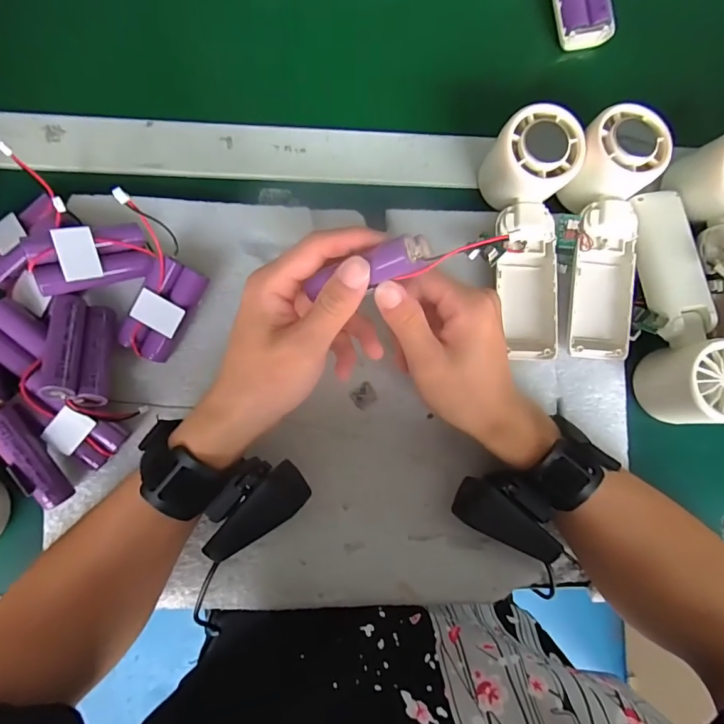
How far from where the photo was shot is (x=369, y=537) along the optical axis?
0.30 metres

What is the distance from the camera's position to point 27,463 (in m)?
0.26

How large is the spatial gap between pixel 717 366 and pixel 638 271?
8.1 cm

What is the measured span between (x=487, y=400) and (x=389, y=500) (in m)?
0.11

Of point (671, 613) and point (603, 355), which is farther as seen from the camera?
point (603, 355)

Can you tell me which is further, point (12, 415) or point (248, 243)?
point (248, 243)

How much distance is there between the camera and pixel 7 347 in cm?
27.0

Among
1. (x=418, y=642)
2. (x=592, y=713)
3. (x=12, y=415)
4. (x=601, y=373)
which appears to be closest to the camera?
(x=592, y=713)

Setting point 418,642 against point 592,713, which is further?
point 418,642

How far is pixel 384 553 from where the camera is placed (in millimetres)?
303

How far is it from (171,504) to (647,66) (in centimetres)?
71.0

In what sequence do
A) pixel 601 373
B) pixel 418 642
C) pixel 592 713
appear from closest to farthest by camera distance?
1. pixel 592 713
2. pixel 418 642
3. pixel 601 373

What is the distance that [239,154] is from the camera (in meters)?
0.33

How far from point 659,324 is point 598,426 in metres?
0.08

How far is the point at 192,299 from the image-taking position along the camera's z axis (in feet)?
0.94

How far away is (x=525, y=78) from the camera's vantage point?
0.39 meters

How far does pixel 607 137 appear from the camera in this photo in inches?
11.19

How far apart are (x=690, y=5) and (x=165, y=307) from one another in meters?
0.66

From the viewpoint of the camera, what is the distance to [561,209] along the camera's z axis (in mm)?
331

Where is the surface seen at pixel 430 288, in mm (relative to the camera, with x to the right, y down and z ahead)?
(40, -43, 252)

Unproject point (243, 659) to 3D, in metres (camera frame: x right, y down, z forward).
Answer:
(-0.076, 0.189, 0.276)

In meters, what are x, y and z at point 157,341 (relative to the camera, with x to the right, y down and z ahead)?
(-0.136, -0.014, 0.289)

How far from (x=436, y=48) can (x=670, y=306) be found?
0.34 m
